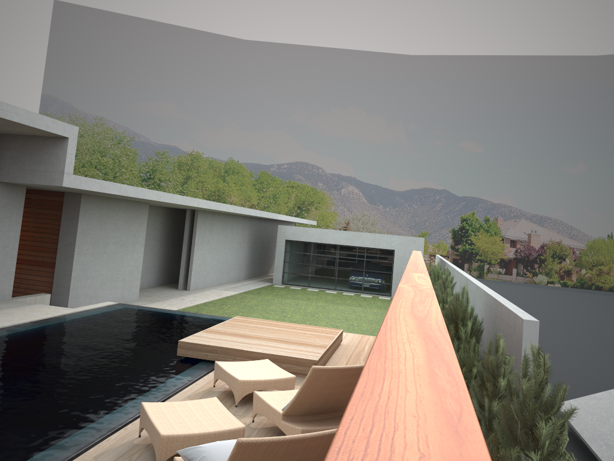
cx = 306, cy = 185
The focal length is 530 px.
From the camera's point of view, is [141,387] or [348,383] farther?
[141,387]

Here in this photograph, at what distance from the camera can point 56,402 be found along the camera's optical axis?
5.34 m

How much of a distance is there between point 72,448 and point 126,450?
0.43 metres

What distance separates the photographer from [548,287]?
158ft

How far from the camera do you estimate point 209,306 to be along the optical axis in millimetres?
16258

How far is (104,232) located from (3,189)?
12.0 feet

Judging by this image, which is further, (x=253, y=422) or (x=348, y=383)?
(x=253, y=422)

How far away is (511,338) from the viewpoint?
7.15m

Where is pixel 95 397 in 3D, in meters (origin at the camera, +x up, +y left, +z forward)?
(-2.23, 2.24, 5.61)

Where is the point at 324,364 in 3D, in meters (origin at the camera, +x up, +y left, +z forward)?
(-2.55, -0.24, 7.59)

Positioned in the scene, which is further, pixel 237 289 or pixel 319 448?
pixel 237 289

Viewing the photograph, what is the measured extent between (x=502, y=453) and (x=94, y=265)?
12195 millimetres

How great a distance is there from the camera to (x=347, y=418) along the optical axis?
575 millimetres

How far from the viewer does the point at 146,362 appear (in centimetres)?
711

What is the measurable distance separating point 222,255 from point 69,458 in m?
18.3

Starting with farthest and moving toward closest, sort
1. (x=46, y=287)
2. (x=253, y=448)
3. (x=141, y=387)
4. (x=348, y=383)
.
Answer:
(x=46, y=287) > (x=141, y=387) > (x=348, y=383) > (x=253, y=448)

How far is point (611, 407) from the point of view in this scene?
8.98 m

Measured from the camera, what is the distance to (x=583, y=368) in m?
14.8

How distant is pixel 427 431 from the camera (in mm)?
554

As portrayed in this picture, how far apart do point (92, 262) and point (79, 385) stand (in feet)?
26.4

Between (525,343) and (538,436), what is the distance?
11.1 feet

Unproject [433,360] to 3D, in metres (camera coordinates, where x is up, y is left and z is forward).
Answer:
(-0.29, -0.21, 0.89)

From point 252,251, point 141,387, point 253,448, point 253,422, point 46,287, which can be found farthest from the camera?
point 252,251
